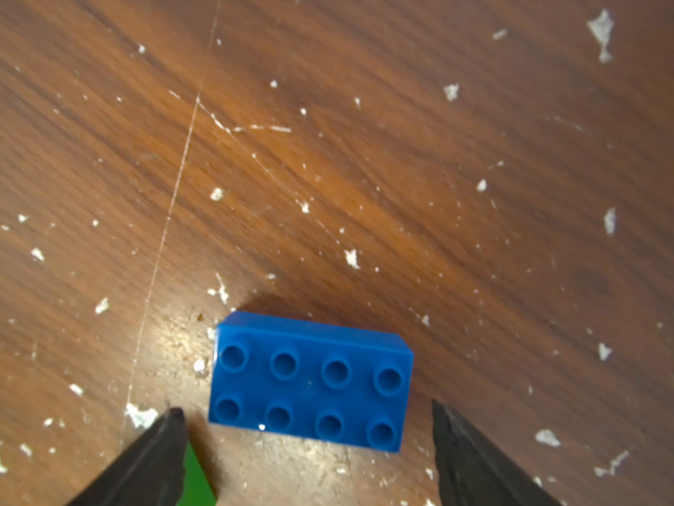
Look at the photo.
[request] To separate the green leg brick @ (200,501) from the long blue lego brick @ (305,379) by inserting the gripper between them, on which side of the green leg brick @ (200,501) does it enter in the image, left or right?
A: left B: right
[reply] B
[request] If this photo were rotated 180 degrees, which side would the green leg brick @ (200,501) be on, left or right?
A: left B: right
[reply] B
